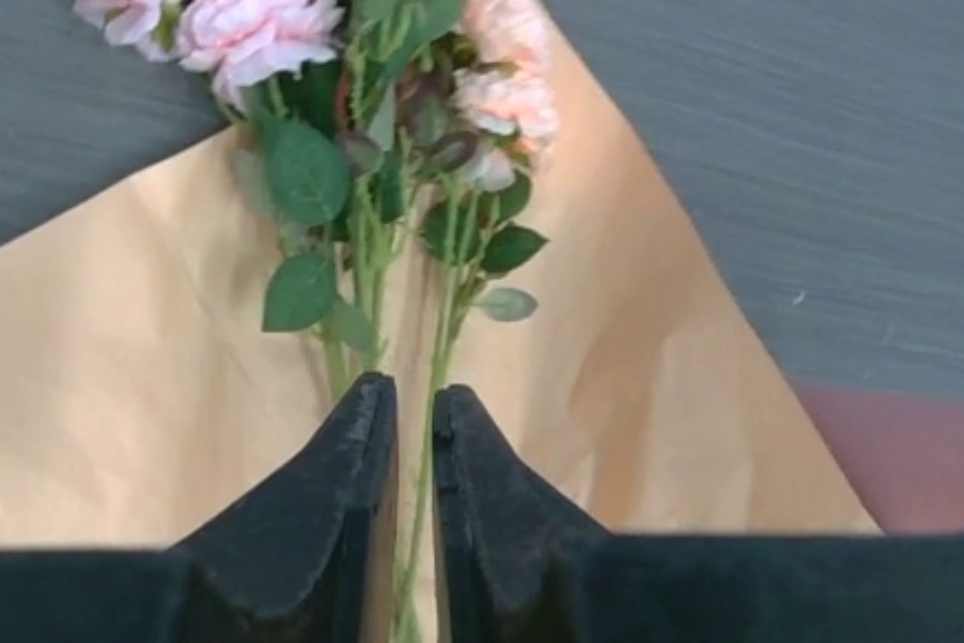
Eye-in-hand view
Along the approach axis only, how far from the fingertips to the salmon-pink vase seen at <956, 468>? 4.2 in
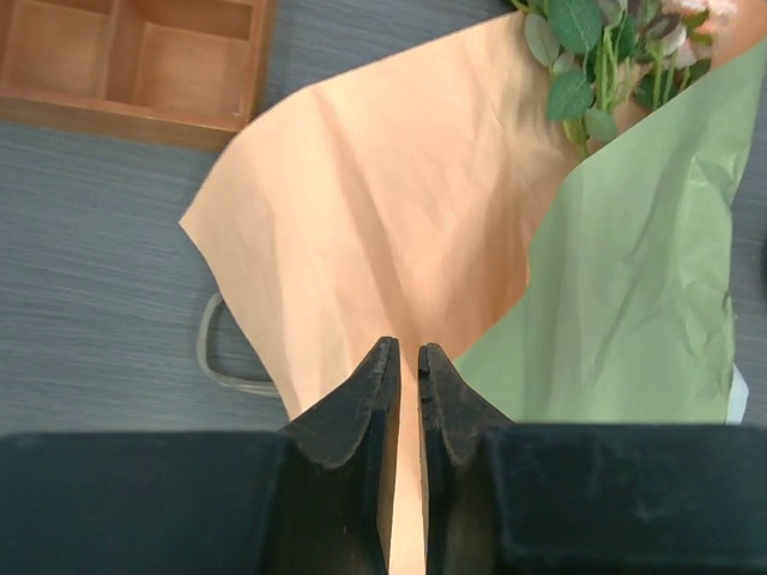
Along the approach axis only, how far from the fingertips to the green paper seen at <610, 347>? 4.9 in
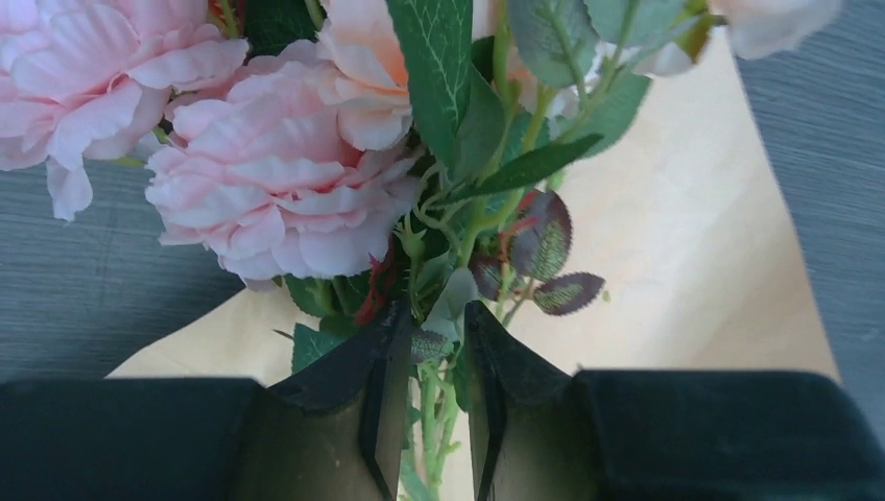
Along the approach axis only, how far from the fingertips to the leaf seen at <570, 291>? 0.9 in
